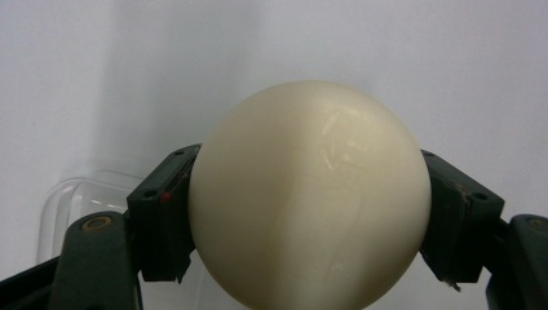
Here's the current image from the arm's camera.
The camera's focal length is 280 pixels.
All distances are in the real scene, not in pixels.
Straight-line distance, pixel (22, 69) to pixel (463, 191): 8.2 inches.
Straight-line distance, pixel (381, 255) to pixel (123, 107): 5.7 inches.
Straight-line distance, pixel (474, 199) to pixel (36, 198): 8.2 inches.
